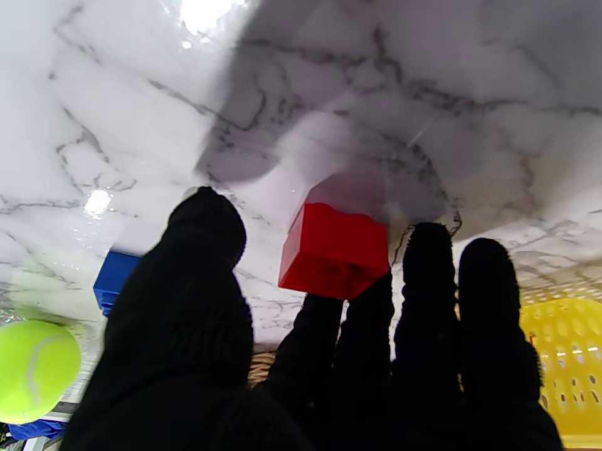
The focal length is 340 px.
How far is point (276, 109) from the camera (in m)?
0.09
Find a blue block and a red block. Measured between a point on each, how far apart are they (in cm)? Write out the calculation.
Blue block: at (121, 262), depth: about 15.9 cm
Red block: at (335, 245), depth: about 11.3 cm
Gap in the image plane: about 10.1 cm
Depth gap = 15.9 - 11.3 = 4.6 cm
Straight-line distance = sqrt(gap in the image plane^2 + depth gap^2) = sqrt(10.1^2 + 4.6^2) = 11.1 cm
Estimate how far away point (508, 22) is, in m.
0.07
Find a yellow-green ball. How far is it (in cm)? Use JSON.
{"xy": [23, 362], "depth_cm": 22.6}
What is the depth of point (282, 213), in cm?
13.0
